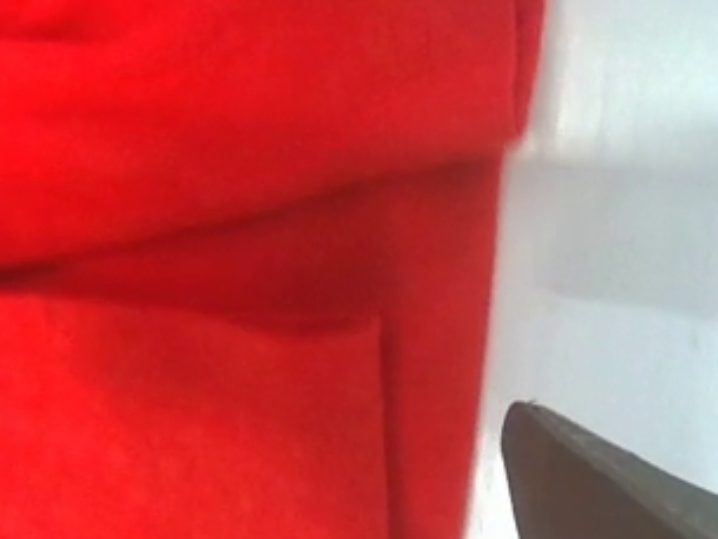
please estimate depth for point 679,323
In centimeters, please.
around 17.1 centimeters
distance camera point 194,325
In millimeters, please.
around 190 millimeters
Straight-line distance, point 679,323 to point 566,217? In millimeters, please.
around 28 millimeters
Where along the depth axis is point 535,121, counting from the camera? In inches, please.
around 6.9 inches
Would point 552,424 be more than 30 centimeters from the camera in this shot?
no
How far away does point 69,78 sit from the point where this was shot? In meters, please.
around 0.188 meters
